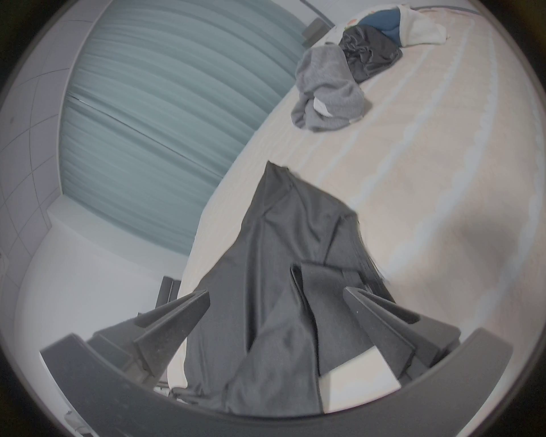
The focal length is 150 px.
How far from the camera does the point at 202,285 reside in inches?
16.83

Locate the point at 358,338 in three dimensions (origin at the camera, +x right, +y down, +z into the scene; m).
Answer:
(0.068, 0.094, 0.086)

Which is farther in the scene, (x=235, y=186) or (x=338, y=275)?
(x=235, y=186)

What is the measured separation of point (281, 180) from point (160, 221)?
2.150 meters

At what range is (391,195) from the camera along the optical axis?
0.119 m

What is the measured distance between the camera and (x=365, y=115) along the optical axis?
0.180 metres

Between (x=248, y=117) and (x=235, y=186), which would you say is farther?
(x=248, y=117)

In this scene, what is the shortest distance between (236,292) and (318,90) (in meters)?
0.402

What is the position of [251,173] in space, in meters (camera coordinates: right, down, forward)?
(-0.078, -0.163, 0.524)

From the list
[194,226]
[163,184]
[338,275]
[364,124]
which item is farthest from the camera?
[194,226]

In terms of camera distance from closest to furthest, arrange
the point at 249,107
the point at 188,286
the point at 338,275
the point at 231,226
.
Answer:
1. the point at 338,275
2. the point at 231,226
3. the point at 188,286
4. the point at 249,107

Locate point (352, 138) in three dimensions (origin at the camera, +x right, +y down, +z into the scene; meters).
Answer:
(0.119, -0.119, 0.187)

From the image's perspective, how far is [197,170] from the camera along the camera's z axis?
139.5 centimetres

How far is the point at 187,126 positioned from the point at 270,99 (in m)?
0.790

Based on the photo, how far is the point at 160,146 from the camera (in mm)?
1150

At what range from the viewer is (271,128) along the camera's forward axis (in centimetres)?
63.5

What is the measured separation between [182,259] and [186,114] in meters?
2.108

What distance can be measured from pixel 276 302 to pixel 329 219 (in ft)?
0.395

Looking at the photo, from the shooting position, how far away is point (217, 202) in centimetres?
90.6

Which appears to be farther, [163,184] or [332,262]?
[163,184]

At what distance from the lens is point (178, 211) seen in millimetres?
1692

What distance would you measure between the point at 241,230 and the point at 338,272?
24.7 cm

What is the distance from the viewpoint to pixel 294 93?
654 millimetres
